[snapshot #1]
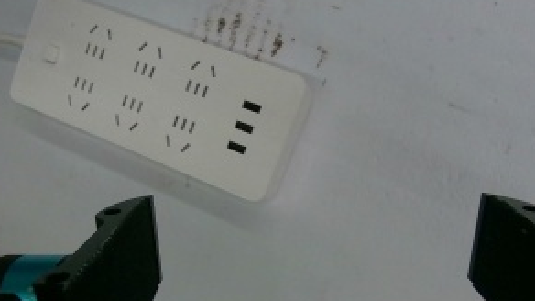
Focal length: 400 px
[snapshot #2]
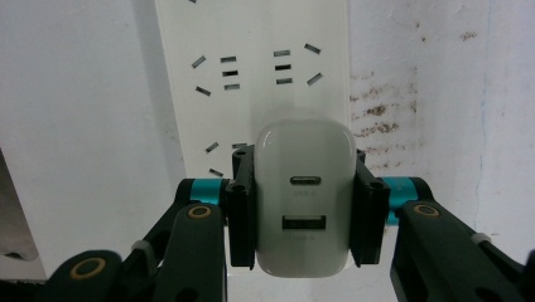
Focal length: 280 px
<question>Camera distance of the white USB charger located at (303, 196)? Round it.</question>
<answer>Approx. 9 cm</answer>
